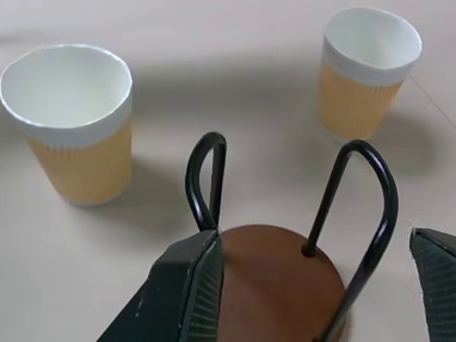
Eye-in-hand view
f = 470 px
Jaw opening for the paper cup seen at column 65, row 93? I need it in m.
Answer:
about 0.066 m
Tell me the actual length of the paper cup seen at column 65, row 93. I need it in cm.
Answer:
about 10.2 cm
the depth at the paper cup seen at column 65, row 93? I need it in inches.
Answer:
about 11.8 in
